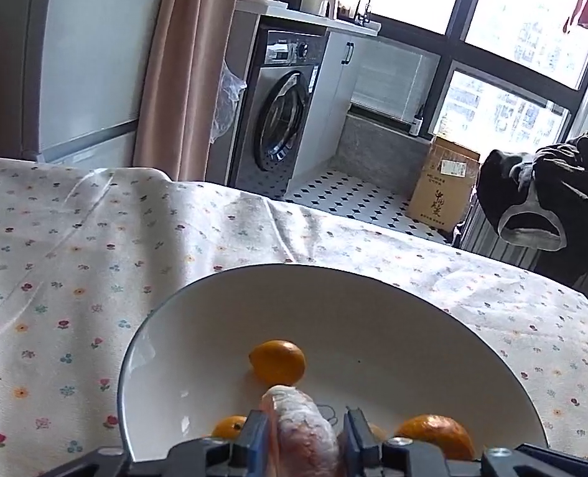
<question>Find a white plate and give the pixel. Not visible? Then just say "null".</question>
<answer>(203, 319)</answer>
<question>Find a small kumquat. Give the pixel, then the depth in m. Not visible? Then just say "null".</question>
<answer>(279, 361), 0.224 metres</answer>
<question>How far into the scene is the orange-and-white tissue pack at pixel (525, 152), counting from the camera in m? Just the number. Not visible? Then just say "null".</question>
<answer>null</answer>
